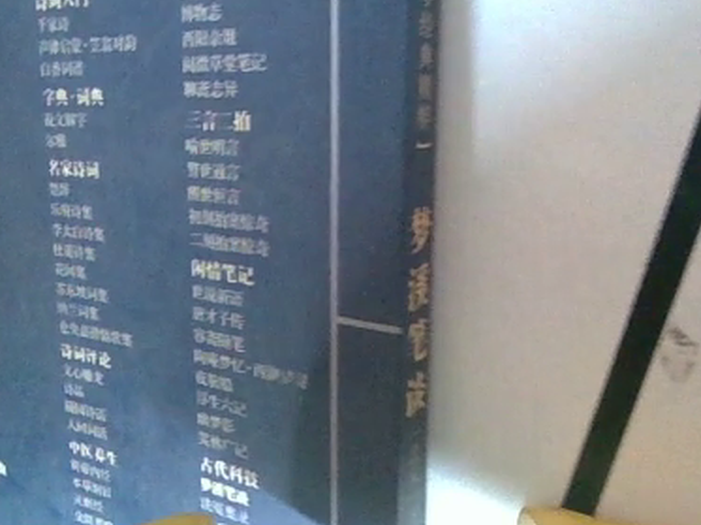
The vector from the surface at <604, 503> to the surface at <525, 183> has a length of 4 centimetres.
Relative to the camera, the surface at <203, 111> sits at a depth of 10 centimetres.
From the look of it, the surface at <583, 516> is 8 centimetres from the camera.
From the viewpoint of this photo, the surface at <412, 166> is 9 centimetres away.
From the viewpoint of this photo, the surface at <604, 503> is 9 centimetres away.
